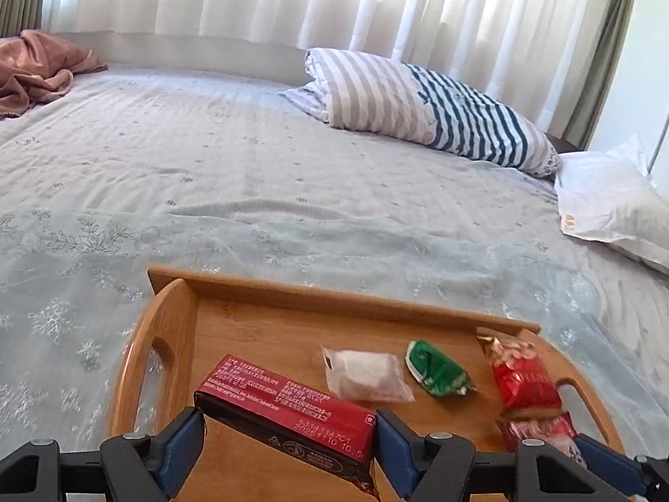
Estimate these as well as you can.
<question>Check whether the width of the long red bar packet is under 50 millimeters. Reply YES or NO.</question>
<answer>YES.</answer>
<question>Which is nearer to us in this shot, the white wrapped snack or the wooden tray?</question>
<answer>The white wrapped snack.</answer>
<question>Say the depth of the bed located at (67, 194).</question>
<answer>About 432 millimeters.</answer>
